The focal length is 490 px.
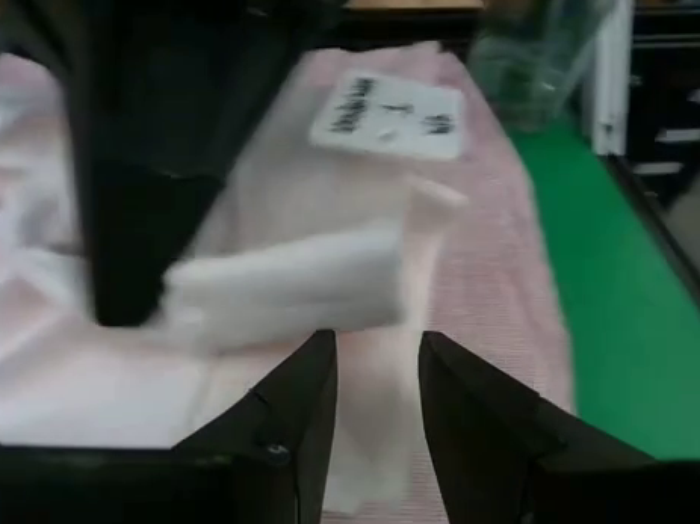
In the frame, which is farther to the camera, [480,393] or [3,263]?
[3,263]

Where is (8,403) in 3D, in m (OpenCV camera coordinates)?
(-0.077, 0.032, 0.104)

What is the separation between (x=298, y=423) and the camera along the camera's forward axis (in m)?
0.064

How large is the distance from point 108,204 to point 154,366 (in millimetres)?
41

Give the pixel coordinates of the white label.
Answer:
(387, 117)

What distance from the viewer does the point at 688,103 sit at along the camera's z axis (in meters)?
0.460

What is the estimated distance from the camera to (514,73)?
1.162 ft

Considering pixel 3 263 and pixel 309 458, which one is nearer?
pixel 309 458

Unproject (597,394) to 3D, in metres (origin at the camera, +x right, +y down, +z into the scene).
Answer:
(0.120, 0.065, 0.244)

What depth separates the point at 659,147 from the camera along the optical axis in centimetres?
50.2

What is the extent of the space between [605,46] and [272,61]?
0.323m

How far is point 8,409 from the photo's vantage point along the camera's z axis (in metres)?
0.104

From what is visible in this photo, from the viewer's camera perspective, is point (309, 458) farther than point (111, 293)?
No

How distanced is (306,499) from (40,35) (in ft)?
0.340

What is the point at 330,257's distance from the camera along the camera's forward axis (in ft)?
0.358

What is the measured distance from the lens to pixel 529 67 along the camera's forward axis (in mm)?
349

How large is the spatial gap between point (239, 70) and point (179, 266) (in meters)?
0.043

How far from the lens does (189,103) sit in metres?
0.093
